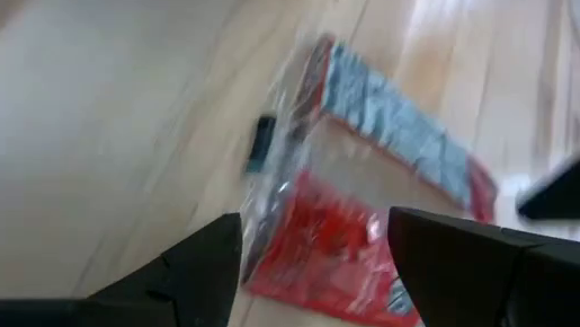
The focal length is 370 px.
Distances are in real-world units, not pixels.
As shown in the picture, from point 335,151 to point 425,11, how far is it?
0.490 ft

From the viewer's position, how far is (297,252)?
0.445 feet

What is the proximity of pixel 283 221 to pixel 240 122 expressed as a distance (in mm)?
39

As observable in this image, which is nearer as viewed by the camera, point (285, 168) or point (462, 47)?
point (285, 168)

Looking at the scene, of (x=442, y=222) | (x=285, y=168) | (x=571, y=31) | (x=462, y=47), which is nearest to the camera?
(x=442, y=222)

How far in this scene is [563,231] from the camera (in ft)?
0.680

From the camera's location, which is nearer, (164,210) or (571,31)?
(164,210)

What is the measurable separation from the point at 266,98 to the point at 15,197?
0.086 m

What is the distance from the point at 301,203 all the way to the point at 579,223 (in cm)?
14.5

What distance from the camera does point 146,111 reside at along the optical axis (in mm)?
107

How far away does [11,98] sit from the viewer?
0.086 m

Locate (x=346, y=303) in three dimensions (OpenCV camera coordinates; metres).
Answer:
(0.023, 0.056, 0.147)

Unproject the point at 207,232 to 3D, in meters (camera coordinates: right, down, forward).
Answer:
(-0.021, 0.017, 0.091)

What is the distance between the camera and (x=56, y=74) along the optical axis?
9.3 centimetres

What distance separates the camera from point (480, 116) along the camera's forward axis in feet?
0.913

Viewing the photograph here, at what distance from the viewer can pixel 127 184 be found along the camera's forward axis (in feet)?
0.329

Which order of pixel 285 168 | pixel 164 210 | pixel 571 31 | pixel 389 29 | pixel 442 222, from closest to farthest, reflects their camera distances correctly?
pixel 442 222 < pixel 164 210 < pixel 285 168 < pixel 389 29 < pixel 571 31

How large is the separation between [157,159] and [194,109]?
2.1cm

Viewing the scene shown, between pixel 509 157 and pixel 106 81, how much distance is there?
30.9cm

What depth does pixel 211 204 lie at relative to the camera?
0.117 meters

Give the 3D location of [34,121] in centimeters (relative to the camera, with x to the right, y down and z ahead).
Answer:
(-6.4, -1.1, 8.8)

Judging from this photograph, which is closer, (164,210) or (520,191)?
(164,210)

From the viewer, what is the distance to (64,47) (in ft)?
0.313
